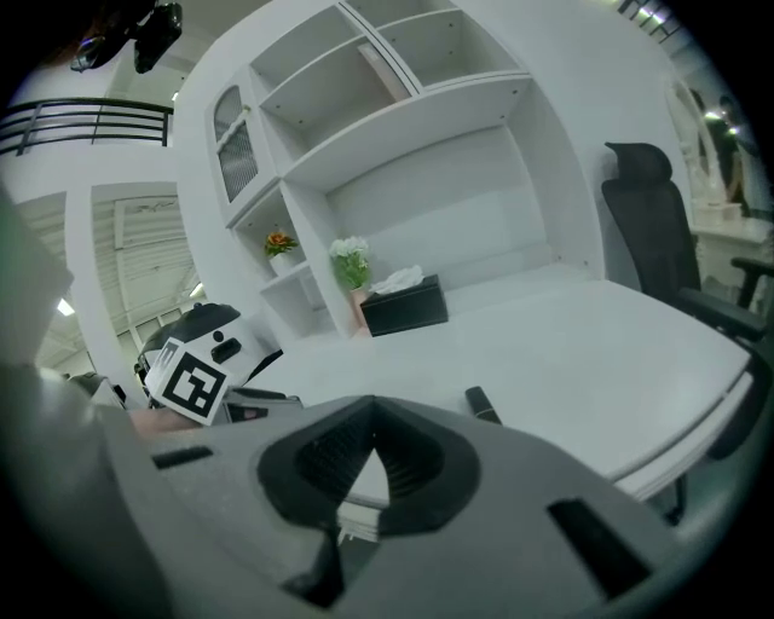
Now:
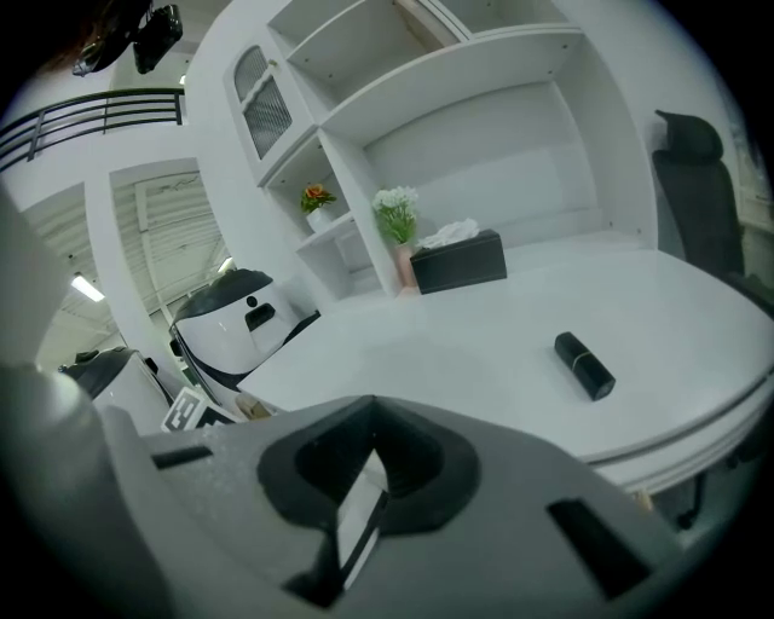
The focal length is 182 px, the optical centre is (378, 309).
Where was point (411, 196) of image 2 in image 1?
[362, 247]
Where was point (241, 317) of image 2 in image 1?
[208, 351]
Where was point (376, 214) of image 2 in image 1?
[333, 261]
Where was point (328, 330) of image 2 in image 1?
[286, 370]
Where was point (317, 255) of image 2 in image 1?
[280, 296]
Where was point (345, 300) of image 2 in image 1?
[306, 338]
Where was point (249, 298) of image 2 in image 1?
[216, 332]
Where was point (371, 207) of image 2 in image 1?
[328, 254]
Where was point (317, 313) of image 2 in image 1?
[280, 351]
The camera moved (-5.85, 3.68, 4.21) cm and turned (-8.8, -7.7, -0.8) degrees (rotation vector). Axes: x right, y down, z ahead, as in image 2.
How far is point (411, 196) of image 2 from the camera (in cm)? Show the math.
In image 1: (362, 247)
Lens distortion: too large to triangulate
Depth ≈ 40.5 cm
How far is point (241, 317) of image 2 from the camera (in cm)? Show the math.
In image 1: (208, 351)
Lens distortion: too large to triangulate
Depth ≈ 66.4 cm
